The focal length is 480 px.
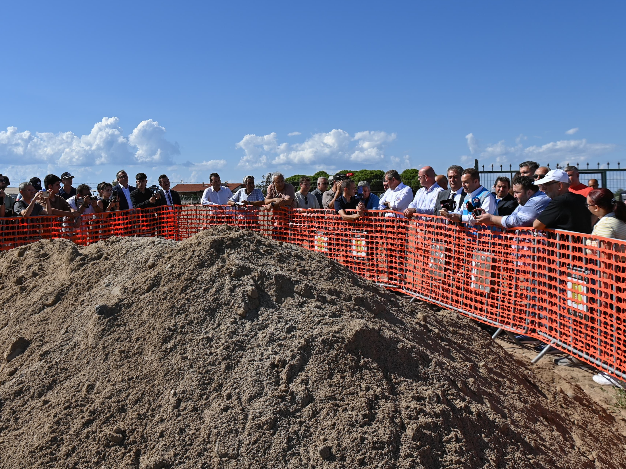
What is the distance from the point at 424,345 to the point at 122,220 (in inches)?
263

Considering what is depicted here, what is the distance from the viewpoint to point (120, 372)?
2976 millimetres

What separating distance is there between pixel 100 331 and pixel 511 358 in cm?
376

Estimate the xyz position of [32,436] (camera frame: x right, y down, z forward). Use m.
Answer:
(-1.63, 1.18, 2.63)

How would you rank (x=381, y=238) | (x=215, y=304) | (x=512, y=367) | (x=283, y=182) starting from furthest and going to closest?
1. (x=283, y=182)
2. (x=381, y=238)
3. (x=512, y=367)
4. (x=215, y=304)

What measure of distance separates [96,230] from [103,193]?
3.08ft

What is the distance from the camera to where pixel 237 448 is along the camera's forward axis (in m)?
2.56

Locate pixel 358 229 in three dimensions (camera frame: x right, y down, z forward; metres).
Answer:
(0.69, -0.07, 7.63)

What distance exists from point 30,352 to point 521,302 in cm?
483

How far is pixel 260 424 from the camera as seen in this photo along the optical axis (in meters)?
2.65

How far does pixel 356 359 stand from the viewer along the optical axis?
310cm

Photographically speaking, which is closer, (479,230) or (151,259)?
(151,259)

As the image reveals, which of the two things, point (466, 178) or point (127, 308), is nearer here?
point (127, 308)

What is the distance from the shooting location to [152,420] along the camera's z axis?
2704mm

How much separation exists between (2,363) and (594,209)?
18.0 ft

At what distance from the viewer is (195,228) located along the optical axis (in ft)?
31.5

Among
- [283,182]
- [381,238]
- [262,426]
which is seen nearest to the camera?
[262,426]

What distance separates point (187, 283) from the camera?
3.59m

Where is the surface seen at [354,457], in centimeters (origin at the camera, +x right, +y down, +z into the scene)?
(21, 118, 257)

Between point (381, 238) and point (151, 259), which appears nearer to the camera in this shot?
point (151, 259)

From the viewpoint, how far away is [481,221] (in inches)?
231

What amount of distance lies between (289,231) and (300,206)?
0.68 metres

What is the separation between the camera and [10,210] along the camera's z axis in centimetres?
851
